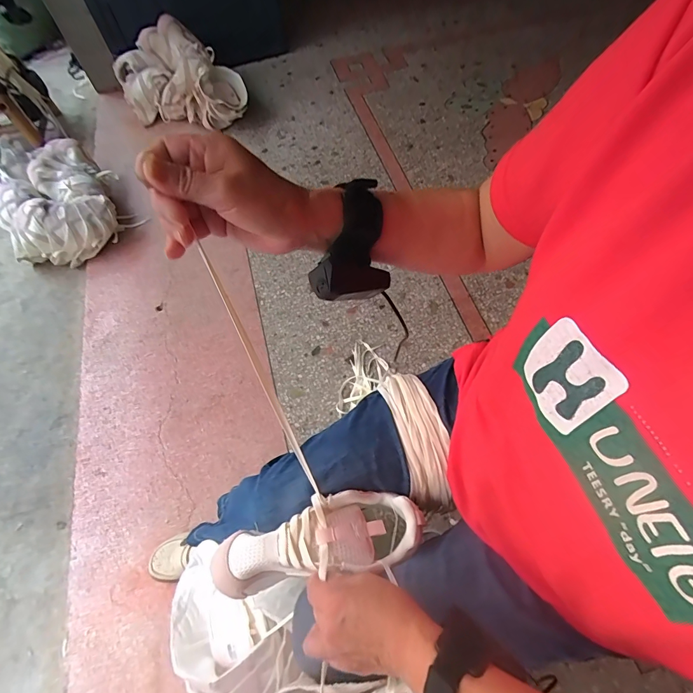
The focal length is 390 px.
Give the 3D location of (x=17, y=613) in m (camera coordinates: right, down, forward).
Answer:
(-0.741, 0.601, 0.873)

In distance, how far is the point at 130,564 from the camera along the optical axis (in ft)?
2.805

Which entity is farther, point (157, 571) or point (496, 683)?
point (157, 571)

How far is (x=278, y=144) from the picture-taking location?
177.4 centimetres

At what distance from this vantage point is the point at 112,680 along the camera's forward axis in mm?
769

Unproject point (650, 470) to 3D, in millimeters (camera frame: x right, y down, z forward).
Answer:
(160, 65, 204)

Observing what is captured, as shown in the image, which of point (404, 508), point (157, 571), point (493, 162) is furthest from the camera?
point (493, 162)

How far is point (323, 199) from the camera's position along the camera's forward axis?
0.975ft

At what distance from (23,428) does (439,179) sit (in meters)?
1.619

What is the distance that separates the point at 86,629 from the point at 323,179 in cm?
154.5

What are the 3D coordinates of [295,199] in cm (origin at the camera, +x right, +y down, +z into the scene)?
(-3.8, -10.8, 28.5)

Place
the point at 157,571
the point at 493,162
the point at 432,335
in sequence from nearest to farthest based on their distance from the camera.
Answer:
the point at 157,571 → the point at 432,335 → the point at 493,162

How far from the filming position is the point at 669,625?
0.216 m

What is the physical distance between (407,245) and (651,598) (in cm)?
29.0

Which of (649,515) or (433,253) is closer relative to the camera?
(649,515)

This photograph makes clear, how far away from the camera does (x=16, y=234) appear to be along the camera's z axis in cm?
145.1

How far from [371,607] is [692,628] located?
8.26 inches

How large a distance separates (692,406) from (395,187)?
1474 mm

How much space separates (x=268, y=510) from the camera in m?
0.480

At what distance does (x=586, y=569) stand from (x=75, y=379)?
1351mm

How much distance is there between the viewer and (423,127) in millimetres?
1765

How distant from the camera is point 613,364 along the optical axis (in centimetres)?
21.6

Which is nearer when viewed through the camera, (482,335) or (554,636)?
(554,636)
